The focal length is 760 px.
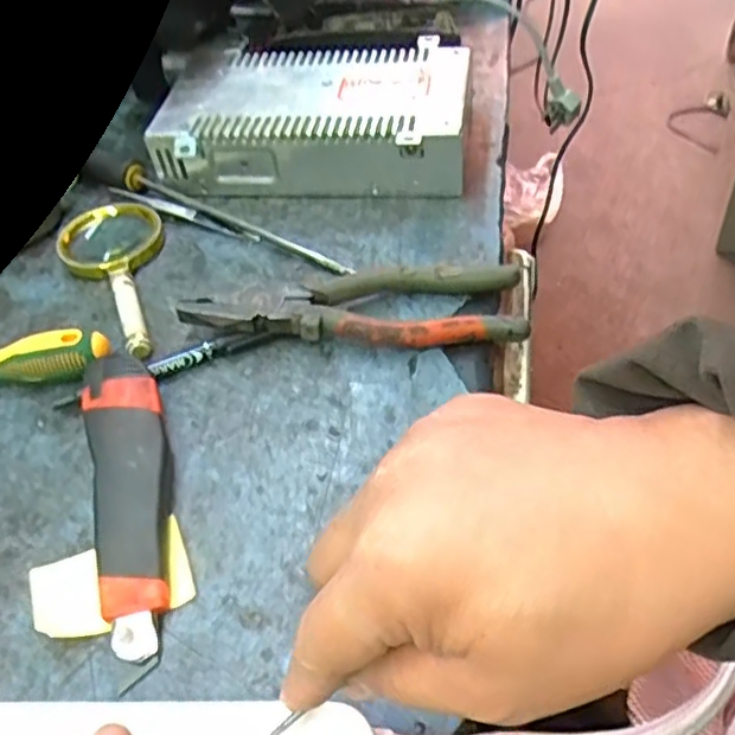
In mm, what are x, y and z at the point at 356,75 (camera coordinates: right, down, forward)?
(-8, -208, 540)

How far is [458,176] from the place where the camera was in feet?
1.65

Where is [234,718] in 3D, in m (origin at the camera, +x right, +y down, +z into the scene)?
(-0.047, 0.123, 0.264)

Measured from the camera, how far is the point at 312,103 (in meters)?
0.52

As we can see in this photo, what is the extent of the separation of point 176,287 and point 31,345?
0.10 metres

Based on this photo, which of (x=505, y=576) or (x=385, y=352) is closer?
(x=505, y=576)

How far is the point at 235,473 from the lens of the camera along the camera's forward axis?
0.38 meters

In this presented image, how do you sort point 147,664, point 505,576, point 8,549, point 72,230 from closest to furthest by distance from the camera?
point 505,576
point 147,664
point 8,549
point 72,230

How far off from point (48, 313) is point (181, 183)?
134 mm

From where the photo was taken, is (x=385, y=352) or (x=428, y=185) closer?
(x=385, y=352)

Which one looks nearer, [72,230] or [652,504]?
[652,504]

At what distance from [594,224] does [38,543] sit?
5.199 ft

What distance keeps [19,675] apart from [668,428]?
0.28 meters

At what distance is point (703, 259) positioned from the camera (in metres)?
1.64

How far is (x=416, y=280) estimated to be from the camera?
44.4cm

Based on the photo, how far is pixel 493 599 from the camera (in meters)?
0.20

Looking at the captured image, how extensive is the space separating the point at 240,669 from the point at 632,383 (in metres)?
0.20

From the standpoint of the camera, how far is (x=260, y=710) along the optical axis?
266 millimetres

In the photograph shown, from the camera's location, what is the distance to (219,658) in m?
0.32

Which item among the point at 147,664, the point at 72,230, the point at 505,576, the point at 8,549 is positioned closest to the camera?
the point at 505,576

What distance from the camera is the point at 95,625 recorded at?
33.0cm

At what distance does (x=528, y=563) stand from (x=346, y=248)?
12.81 inches

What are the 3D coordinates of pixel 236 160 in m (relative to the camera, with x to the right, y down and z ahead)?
(-0.090, -0.142, 0.522)
